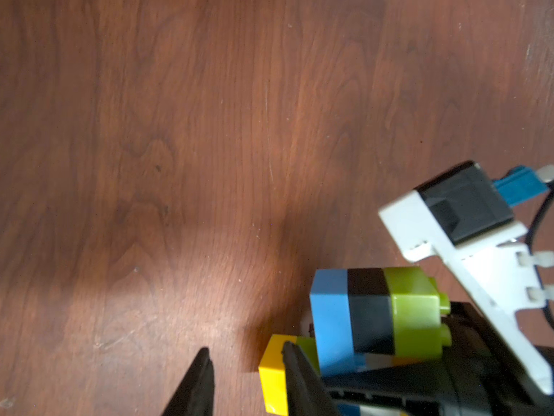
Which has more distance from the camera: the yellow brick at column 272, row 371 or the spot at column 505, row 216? the yellow brick at column 272, row 371
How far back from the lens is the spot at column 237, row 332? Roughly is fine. 162 millimetres
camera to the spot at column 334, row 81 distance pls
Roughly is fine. 181 millimetres
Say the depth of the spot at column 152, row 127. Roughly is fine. 125 millimetres
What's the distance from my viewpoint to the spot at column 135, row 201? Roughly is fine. 124 millimetres
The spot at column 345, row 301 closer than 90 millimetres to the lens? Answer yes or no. no
